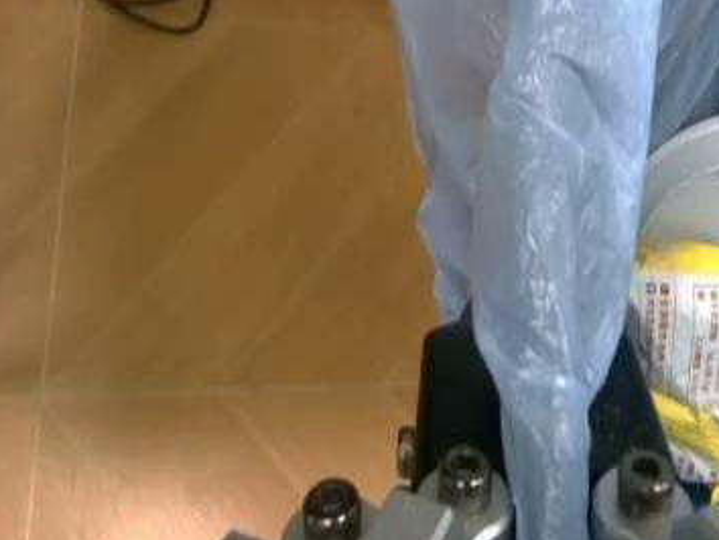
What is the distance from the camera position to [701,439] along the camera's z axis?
0.564ft

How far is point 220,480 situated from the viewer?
32.24 inches

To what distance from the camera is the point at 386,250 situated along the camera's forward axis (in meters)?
0.906

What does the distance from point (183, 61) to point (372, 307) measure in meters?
0.369

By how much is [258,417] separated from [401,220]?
0.272 m

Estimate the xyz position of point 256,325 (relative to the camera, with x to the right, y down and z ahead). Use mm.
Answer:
(-125, 54, 873)

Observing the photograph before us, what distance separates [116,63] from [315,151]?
27.9 centimetres

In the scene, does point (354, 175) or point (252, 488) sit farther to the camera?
point (354, 175)

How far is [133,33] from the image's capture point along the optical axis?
0.978m

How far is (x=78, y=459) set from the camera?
32.32 inches

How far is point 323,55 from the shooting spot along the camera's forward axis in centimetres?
98.5

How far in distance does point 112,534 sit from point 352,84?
1.755ft

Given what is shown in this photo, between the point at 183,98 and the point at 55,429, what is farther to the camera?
the point at 183,98

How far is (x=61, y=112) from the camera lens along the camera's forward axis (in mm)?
941

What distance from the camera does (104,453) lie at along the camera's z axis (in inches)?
32.43

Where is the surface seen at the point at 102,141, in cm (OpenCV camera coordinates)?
(-32.7, -12.5, 93.2)

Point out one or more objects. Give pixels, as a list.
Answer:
- bag (549, 226)
